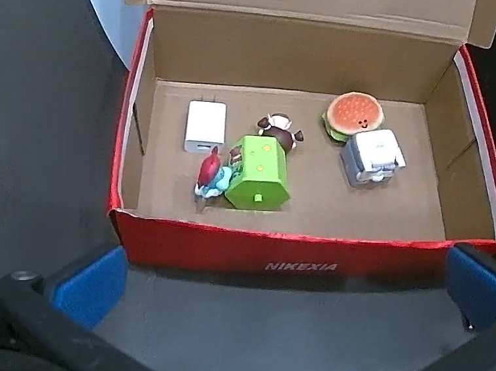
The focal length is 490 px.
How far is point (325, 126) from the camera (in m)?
0.520
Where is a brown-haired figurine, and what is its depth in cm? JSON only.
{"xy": [277, 127], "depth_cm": 47.2}
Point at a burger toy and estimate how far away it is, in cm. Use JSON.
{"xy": [349, 115], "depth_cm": 49.2}
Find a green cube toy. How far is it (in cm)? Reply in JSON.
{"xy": [258, 159], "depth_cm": 42.7}
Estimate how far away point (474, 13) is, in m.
0.452
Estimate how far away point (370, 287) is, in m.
0.431
